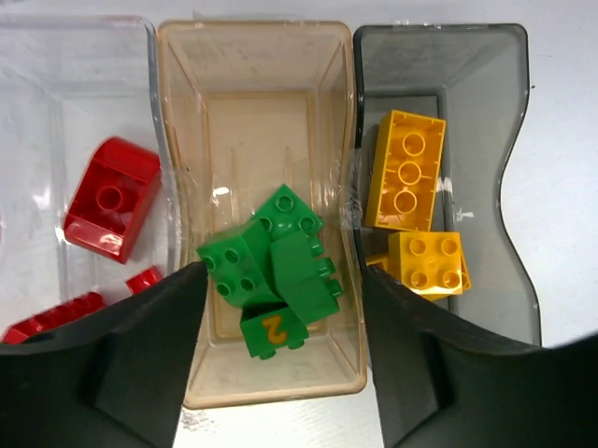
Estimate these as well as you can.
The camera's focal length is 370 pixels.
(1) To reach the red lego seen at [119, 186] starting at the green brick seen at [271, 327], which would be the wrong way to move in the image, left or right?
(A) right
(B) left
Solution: (A) right
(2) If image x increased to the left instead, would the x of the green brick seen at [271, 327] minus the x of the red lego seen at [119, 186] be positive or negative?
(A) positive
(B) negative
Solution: (B) negative
